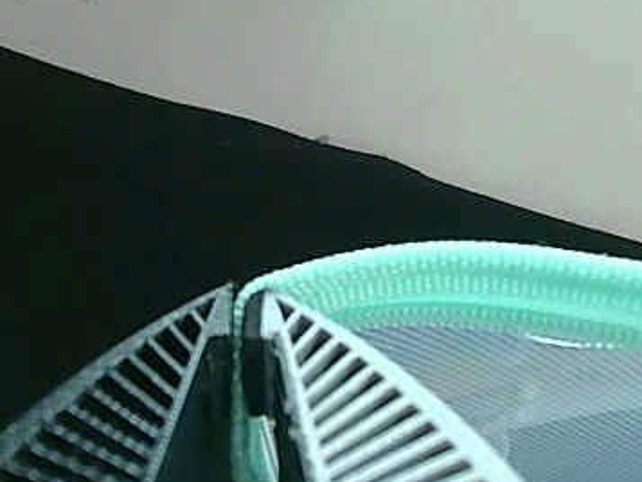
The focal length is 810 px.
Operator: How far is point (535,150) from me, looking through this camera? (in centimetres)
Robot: 60.7 centimetres
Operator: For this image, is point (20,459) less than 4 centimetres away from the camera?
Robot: no
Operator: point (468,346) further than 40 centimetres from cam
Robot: no
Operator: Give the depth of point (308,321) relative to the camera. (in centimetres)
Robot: 12.8 centimetres
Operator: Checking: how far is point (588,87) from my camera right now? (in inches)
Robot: 22.6 inches
